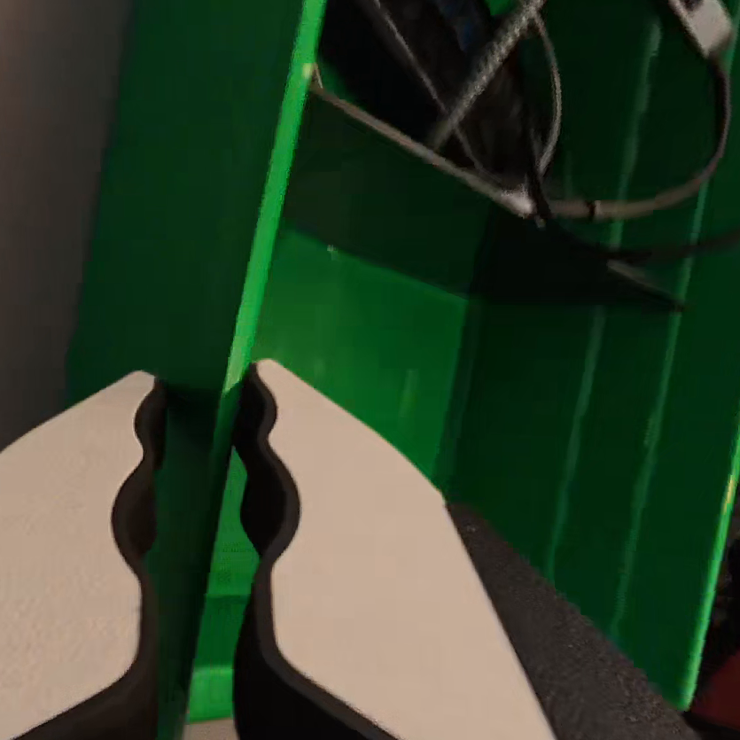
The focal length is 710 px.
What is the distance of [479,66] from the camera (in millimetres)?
203

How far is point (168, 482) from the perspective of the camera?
0.133 m

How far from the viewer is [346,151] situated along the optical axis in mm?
180

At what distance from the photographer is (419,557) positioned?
0.088m

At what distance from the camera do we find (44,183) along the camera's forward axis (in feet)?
0.615

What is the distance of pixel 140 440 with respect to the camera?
0.100 meters

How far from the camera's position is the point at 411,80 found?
223 millimetres

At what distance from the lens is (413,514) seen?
95mm

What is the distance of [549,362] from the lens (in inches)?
11.67
